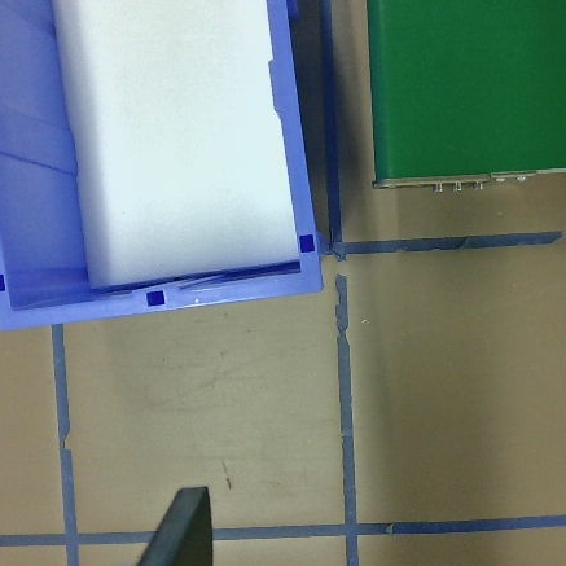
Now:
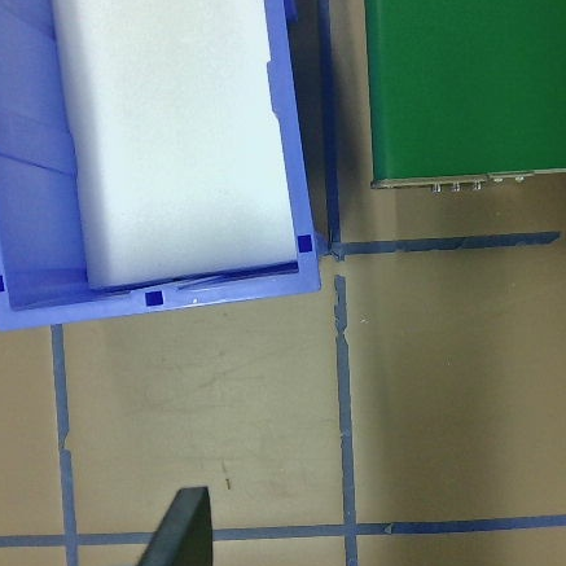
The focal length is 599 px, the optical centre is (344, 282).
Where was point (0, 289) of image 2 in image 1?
[1, 288]
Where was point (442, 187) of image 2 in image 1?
[444, 186]
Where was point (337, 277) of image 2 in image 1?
[338, 277]
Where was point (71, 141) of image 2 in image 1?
[72, 140]
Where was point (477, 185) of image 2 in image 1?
[479, 185]
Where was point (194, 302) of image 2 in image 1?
[196, 302]
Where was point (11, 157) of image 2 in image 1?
[11, 156]
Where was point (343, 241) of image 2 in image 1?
[345, 241]
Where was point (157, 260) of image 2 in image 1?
[158, 260]
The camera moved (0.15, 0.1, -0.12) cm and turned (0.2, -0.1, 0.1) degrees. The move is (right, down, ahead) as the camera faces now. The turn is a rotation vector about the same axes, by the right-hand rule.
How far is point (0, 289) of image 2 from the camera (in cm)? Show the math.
In image 1: (1, 288)
Lens distortion: small
Corrected for the turn = (1, 288) rotated by (-0.2, 0.1, -0.1) degrees = (2, 291)
Shift in x = 2 − 0 = 2 px, too small to triangulate
Estimated depth ≈ 36.5 cm
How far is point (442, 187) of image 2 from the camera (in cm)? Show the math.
In image 1: (444, 186)
Lens distortion: small
Corrected for the turn = (444, 186) rotated by (-0.2, 0.1, -0.1) degrees = (445, 188)
Shift in x = 445 − 442 = 3 px, too small to triangulate
Estimated depth ≈ 47.8 cm
